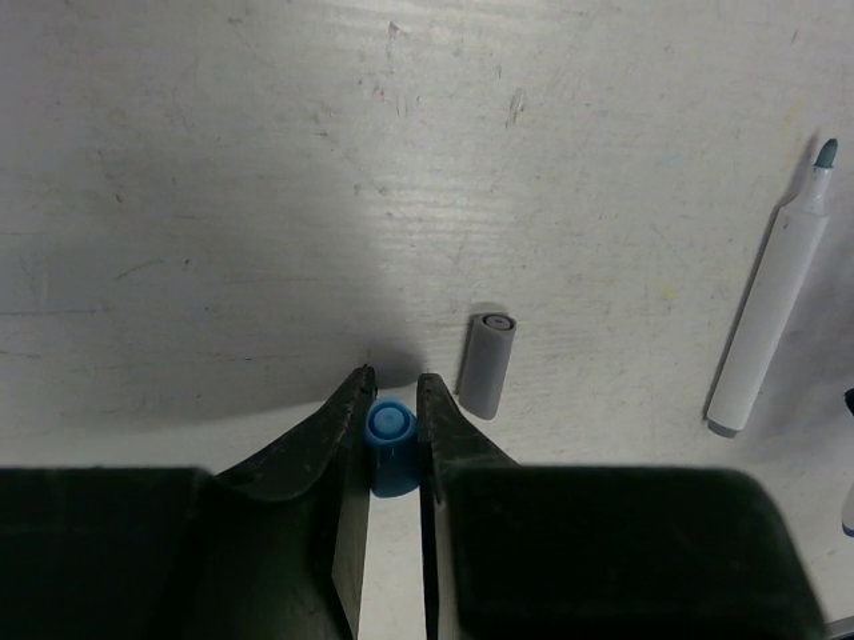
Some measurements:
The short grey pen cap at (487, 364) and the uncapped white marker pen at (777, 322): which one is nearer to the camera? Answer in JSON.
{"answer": "short grey pen cap"}
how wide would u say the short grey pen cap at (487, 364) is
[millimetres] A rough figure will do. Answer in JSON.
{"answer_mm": 14}
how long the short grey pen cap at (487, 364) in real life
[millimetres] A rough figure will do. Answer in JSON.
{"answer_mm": 31}
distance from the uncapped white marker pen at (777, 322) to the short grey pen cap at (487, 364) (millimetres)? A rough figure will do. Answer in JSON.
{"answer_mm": 103}
